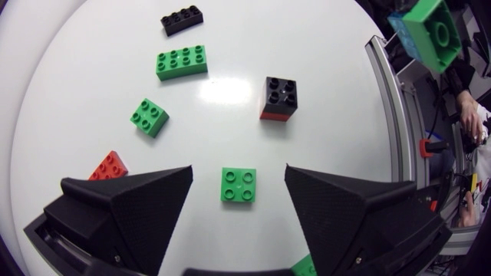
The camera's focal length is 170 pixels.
### narrower than 1 cm, the small green square plastic brick? True or false?
False

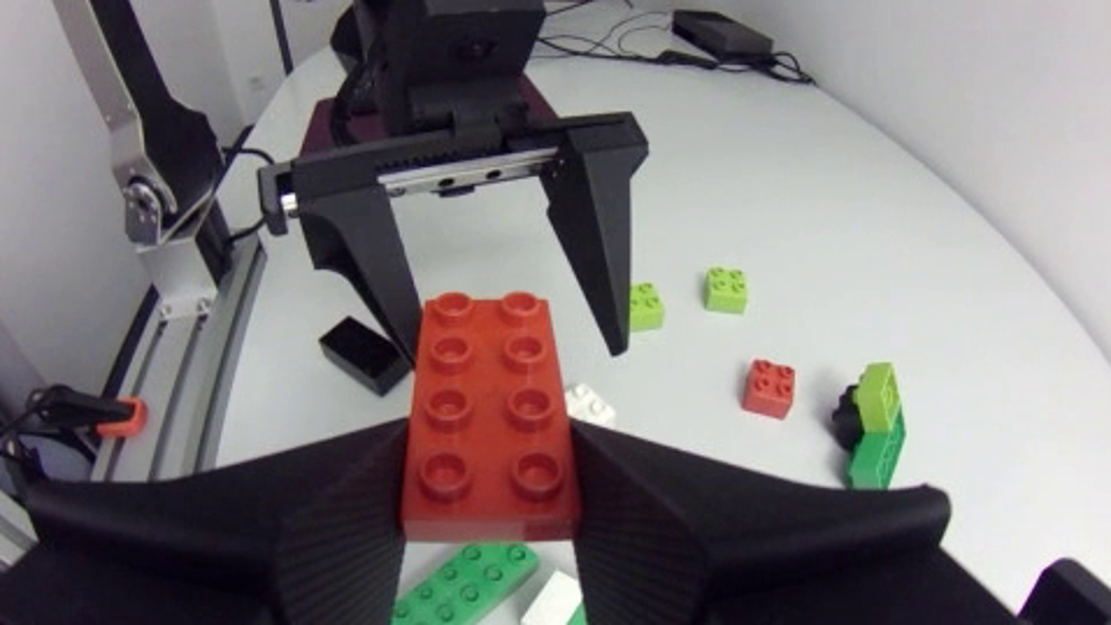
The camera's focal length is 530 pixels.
### narrower than 7 cm, the red brick? True or false?
True

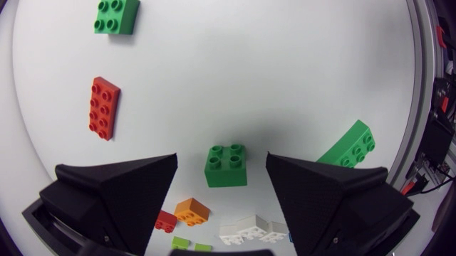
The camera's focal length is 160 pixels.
### narrower than 2 cm, the green brick? True or false?
False

